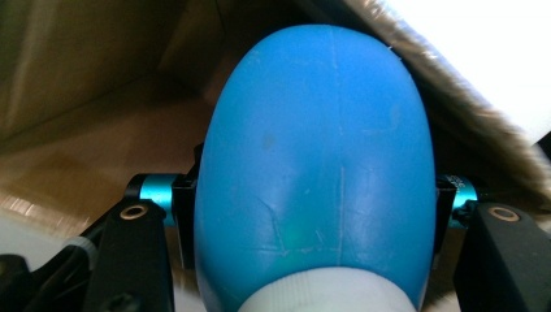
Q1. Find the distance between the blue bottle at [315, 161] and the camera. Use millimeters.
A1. Estimated at 64 millimeters.

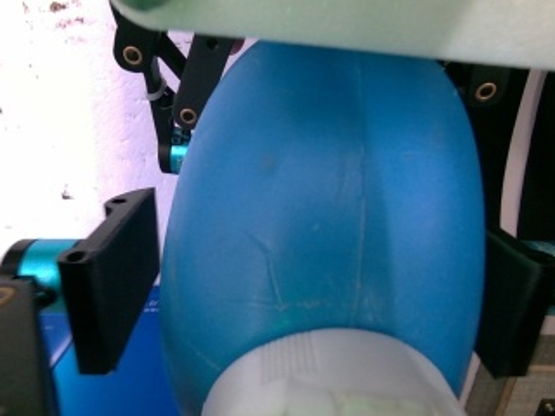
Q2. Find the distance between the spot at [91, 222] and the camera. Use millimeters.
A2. Estimated at 293 millimeters.

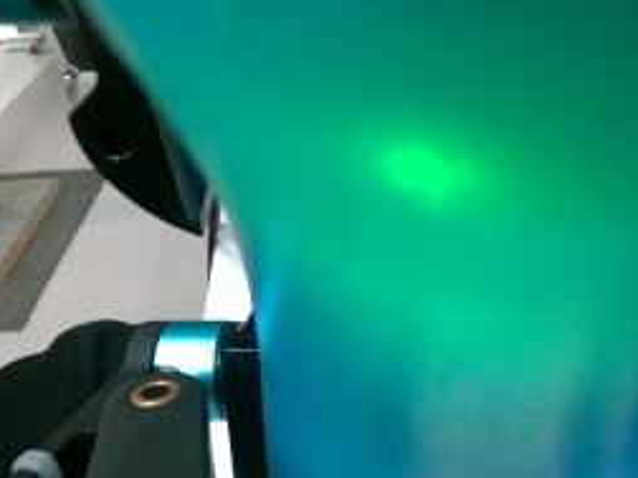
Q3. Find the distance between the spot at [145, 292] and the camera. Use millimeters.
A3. Estimated at 1196 millimeters.

